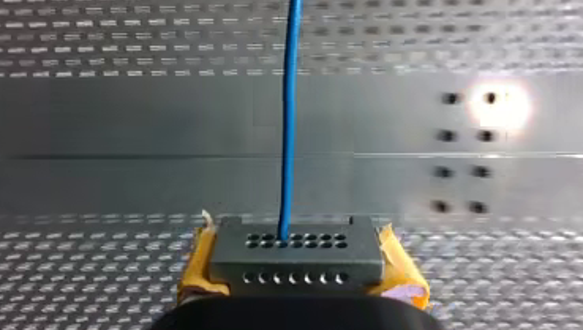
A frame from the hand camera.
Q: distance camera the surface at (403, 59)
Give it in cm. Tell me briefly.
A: Estimated at 38.3 cm.
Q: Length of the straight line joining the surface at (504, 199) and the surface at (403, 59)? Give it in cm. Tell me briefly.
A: Somewhere around 14.5 cm.
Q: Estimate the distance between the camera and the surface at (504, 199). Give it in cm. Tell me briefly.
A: Roughly 39.9 cm from the viewpoint.
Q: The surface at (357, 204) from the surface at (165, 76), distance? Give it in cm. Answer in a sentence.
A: That's roughly 19.3 cm.
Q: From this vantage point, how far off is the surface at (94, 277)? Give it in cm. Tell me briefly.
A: About 42.6 cm.
